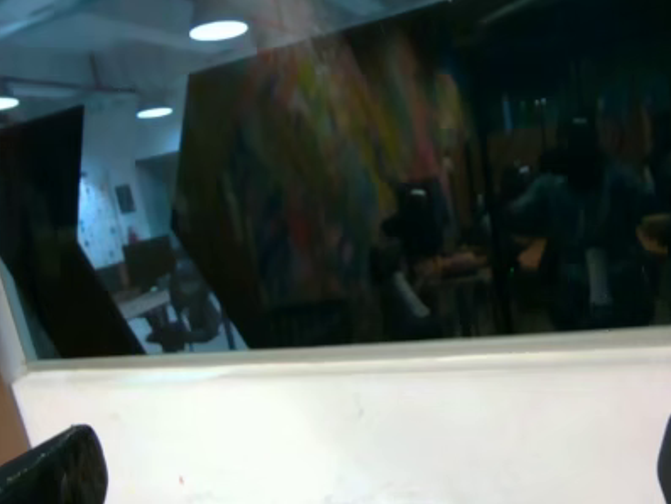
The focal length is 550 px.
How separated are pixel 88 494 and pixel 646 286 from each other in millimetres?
694

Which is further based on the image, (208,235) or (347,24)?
(208,235)

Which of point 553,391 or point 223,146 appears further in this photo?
point 223,146

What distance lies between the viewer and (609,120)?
0.628 metres

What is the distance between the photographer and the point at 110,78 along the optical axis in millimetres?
870

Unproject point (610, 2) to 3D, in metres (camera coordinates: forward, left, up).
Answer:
(0.609, -0.315, 0.285)

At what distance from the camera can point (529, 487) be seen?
681 mm

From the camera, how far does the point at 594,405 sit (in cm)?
63.1

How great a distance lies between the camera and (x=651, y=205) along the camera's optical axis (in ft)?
2.050

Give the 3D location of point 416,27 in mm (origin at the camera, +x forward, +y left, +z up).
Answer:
(690, -103, 281)

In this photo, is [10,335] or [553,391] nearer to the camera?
[553,391]

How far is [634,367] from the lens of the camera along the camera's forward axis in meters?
0.606

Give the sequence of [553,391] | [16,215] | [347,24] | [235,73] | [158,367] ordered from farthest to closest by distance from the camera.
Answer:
[16,215] → [158,367] → [235,73] → [347,24] → [553,391]

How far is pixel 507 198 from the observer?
685 mm

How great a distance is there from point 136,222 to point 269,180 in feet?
0.827

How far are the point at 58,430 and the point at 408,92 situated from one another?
0.872 meters

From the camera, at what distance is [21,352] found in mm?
1058

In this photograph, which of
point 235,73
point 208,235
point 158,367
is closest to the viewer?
point 235,73

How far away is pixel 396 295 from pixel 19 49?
28.82 inches

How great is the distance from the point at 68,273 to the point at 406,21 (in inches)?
27.69

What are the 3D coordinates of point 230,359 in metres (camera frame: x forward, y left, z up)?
(0.867, 0.162, -0.168)

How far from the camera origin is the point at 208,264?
867 mm

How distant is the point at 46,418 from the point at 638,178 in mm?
1062
